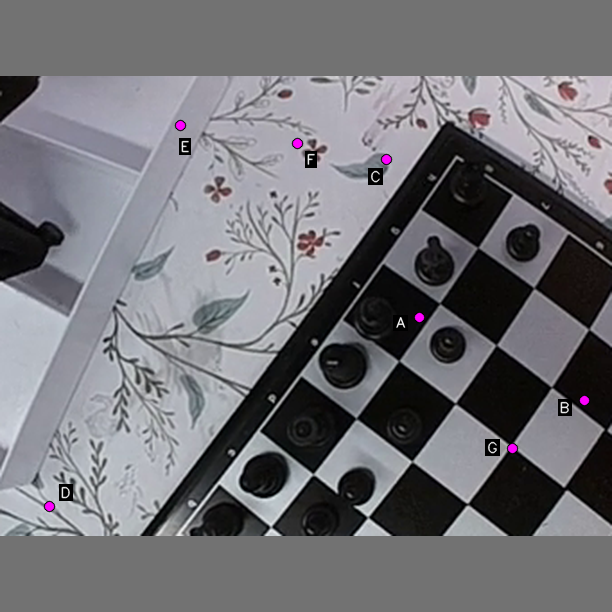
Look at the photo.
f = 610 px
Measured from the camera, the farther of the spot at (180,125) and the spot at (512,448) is the spot at (180,125).
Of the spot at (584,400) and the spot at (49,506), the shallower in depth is the spot at (584,400).
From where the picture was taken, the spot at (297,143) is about 314 mm away.
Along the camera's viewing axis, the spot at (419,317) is 272 mm out.
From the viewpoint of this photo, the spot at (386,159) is 304 mm away.
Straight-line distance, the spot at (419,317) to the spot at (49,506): 219 mm.
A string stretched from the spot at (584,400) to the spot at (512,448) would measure 39 mm.
